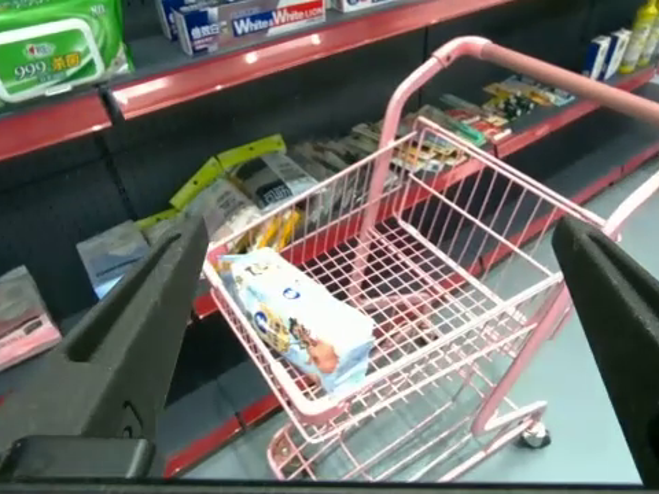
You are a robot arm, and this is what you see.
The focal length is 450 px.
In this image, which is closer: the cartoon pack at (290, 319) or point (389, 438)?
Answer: the cartoon pack at (290, 319)
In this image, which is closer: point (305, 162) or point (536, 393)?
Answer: point (305, 162)
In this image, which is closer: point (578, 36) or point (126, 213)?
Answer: point (126, 213)
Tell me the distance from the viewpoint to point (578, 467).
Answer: about 1.104 m
